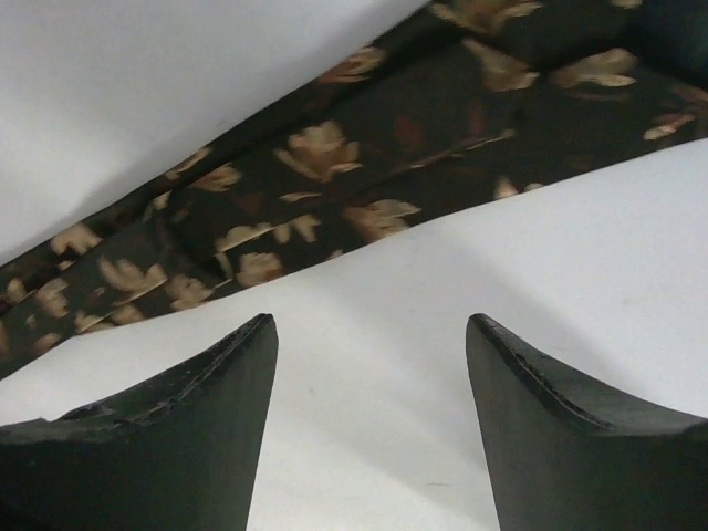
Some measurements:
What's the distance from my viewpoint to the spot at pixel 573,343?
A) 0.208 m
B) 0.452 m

A

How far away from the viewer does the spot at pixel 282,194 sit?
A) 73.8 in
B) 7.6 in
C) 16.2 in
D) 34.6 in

B

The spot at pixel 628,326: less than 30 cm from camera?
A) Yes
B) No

A

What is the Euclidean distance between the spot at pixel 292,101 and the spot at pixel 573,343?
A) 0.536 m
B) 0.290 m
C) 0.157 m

C

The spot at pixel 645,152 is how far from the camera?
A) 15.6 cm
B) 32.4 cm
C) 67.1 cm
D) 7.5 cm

A

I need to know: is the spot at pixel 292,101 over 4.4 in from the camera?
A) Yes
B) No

A

